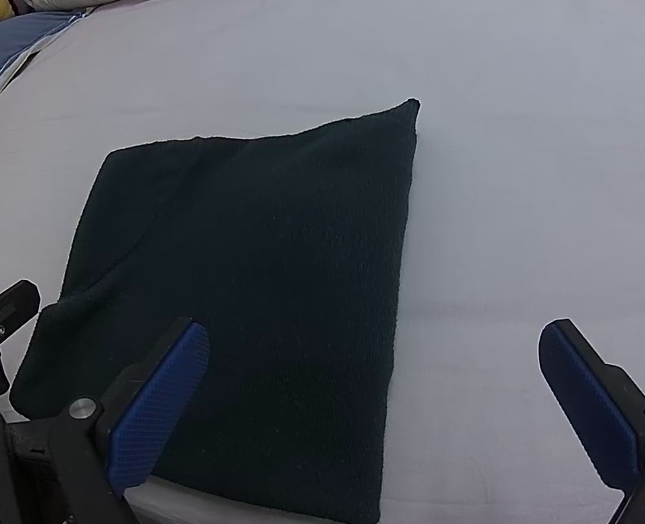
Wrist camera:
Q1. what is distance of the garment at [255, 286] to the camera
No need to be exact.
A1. 26 cm

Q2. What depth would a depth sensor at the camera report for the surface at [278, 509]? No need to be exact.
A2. 19 cm

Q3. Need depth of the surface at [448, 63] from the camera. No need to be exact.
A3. 43 cm

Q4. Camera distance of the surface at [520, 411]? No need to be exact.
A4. 21 cm

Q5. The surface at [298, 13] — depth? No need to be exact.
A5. 56 cm

